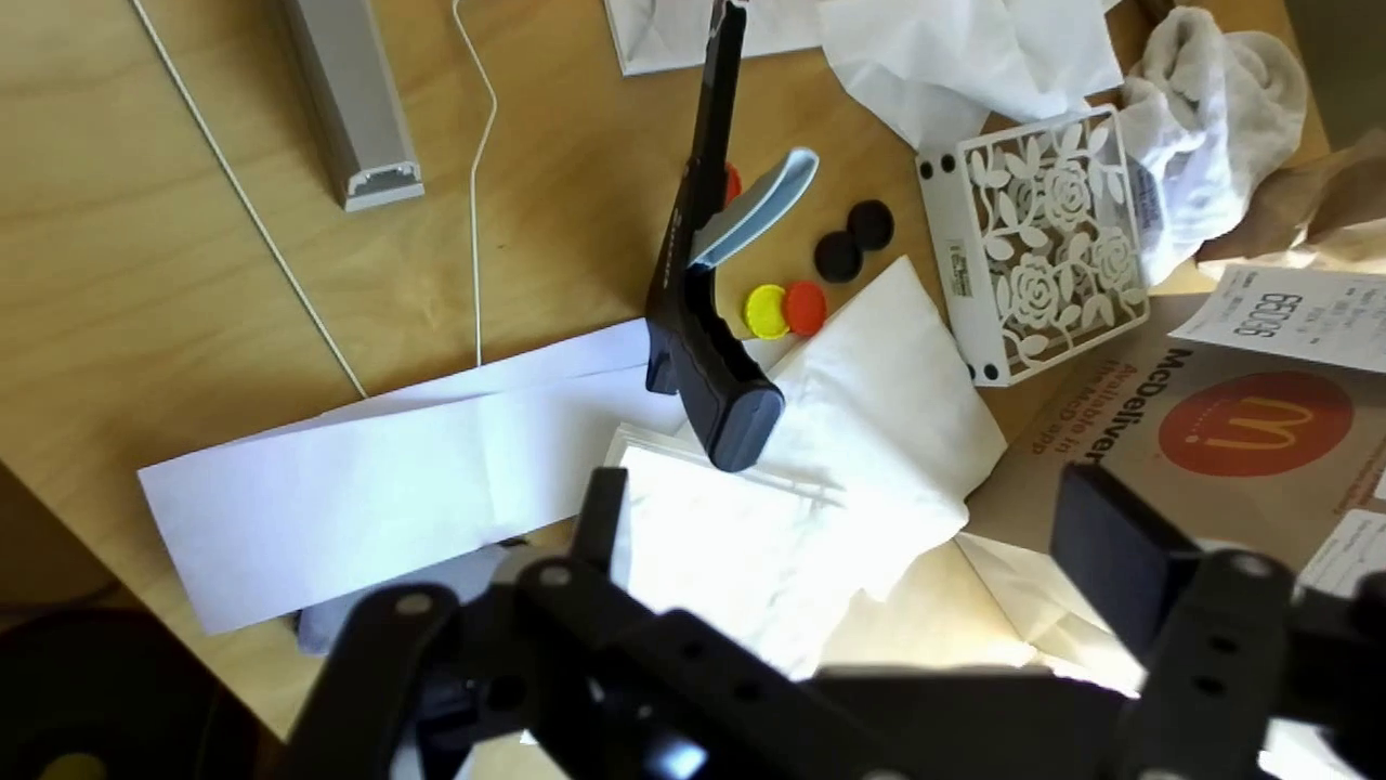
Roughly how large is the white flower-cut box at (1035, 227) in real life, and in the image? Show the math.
True span ≈ 15.2 cm
Endpoints: (1012, 130), (1066, 359)
Span in pixels = sqrt((1066 - 1012)^2 + (359 - 130)^2) = 235 px
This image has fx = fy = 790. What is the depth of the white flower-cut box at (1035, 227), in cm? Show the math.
Depth = focal length * true span / span in pixels = 790 * 15.2 / 235 = 51.1 cm
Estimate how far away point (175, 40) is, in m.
0.333
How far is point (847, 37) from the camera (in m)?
0.458
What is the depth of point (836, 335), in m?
0.476
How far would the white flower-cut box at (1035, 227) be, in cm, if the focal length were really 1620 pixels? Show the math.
Depth = focal length * true span / span in pixels = 1620 * 15.2 / 235 = 104.8 cm
